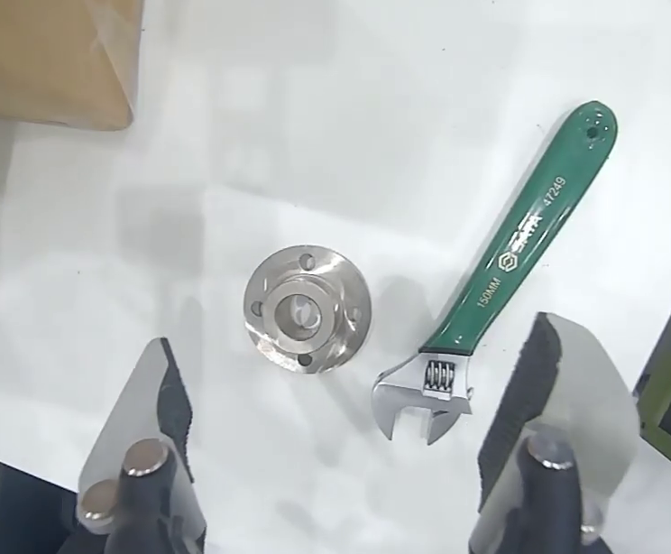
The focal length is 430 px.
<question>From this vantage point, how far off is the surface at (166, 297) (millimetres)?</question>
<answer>The depth is 204 mm.</answer>
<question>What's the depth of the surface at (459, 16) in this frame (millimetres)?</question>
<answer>I'd say 175 mm.</answer>
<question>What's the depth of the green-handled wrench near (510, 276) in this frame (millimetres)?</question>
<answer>About 170 mm.</answer>
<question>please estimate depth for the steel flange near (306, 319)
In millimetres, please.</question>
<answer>It's 181 mm away.</answer>
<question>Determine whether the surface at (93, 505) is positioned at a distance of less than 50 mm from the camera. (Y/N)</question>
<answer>N</answer>
